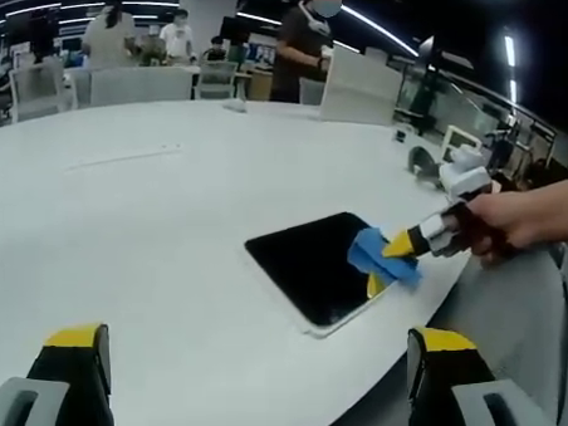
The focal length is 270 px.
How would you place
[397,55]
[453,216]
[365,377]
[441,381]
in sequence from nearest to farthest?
[441,381], [365,377], [453,216], [397,55]

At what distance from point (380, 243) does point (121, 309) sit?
1.171ft

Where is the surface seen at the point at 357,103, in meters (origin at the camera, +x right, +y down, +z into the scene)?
(0.400, -0.579, 1.297)

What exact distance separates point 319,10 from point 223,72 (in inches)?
67.94

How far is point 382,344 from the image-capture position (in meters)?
0.267

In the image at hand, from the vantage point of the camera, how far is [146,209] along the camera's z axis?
0.404 metres

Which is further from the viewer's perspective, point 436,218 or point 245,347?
point 436,218

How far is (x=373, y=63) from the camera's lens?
121.4 centimetres

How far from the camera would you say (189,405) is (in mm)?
170

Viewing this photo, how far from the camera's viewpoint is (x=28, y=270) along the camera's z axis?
22.2 centimetres

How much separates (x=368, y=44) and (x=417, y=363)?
6481mm

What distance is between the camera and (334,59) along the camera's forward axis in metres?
1.041

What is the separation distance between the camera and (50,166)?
0.466 metres

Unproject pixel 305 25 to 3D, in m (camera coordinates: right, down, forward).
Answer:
(0.176, -1.208, 1.408)

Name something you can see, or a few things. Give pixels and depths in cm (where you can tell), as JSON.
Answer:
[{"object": "dark rectangular mirror", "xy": [312, 268]}, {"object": "blue cleaning cloth", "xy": [377, 255], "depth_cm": 36.9}, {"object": "white round table", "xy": [121, 215], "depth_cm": 37.5}]

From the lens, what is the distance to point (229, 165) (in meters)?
0.622

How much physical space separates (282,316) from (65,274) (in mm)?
275

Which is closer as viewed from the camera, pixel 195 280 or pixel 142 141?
pixel 195 280
